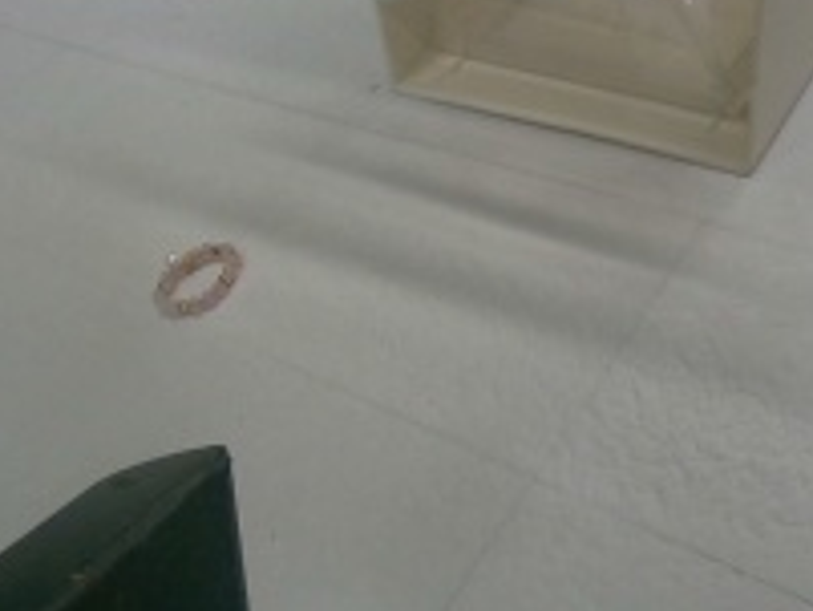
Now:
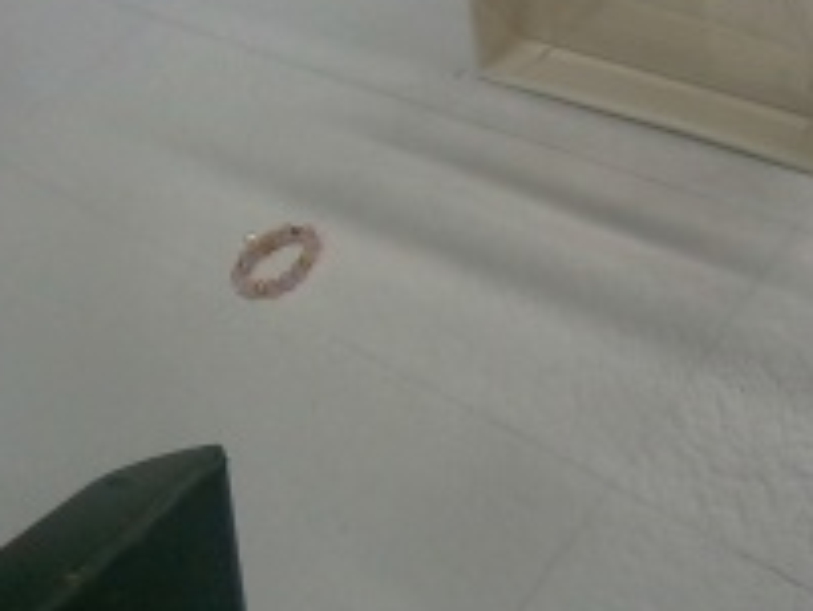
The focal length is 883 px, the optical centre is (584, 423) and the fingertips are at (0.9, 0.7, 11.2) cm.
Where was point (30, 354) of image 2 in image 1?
out of view
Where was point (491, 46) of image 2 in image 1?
[404, 61]
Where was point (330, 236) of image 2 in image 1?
[250, 253]
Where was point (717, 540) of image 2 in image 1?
[638, 523]
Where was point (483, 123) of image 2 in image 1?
[399, 136]
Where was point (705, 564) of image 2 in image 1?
[627, 548]
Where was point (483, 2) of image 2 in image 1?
[393, 17]
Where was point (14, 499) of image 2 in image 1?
out of view
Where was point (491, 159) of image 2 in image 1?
[408, 171]
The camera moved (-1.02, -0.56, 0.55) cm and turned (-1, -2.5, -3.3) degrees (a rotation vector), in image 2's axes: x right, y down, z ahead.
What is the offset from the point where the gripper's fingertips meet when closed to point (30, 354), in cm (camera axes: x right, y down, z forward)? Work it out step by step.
Match in image 1: out of view, so can't triangulate
Depth by eye ≈ 27.7 cm
Right of the camera ≈ -17.6 cm
Down from the camera ≈ -2.2 cm
Offset = (right, down, depth) − fingertips = (-17.6, -2.2, 27.7) − (0.9, 0.7, 11.2) = (-18.5, -2.9, 16.5) cm
Between the fingers? no
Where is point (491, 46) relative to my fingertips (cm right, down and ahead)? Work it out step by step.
Match in image 1: (404, 61)
Lens distortion: small
Corrected for the turn = (404, 61) rotated by (1, 2.5, 3.3) degrees = (464, 37)
Shift in x = 464 − 491 = -27 px
Pixels from centre = 464 − 584 = -120 px
Depth = (focal length × move right − pixels from centre × move ahead) / shift = (883 × (-1.02) − (-120) × 0.55) / (-27) = (-900.66 − (-66)) / (-27) = -834.66 / (-27) = 30.9 cm
Right of the camera = (x − centre x) × depth / focal length = (491 − 584) × 30.9 / 883 = -3.3 cm
Down from the camera = (y − centre y) × depth / focal length = (46 − 423) × 30.9 / 883 = -13.2 cm
Offset = (right, down, depth) − fingertips = (-3.3, -13.2, 30.9) − (0.9, 0.7, 11.2) = (-4.2, -13.9, 19.7) cm
Between the fingers? no
